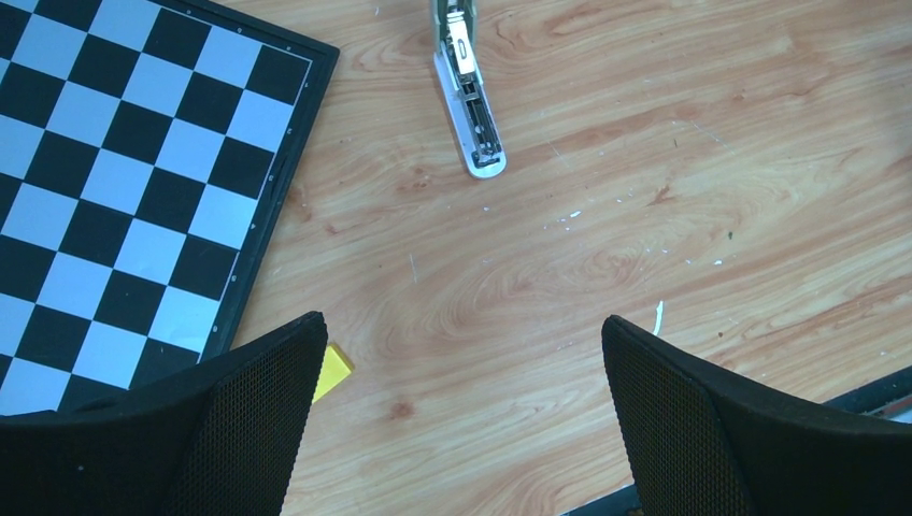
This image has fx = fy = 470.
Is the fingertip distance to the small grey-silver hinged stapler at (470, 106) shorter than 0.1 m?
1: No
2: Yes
1: No
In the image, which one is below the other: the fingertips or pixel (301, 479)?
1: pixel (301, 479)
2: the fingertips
1: pixel (301, 479)
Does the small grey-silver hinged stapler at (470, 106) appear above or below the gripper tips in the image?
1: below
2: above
2: above
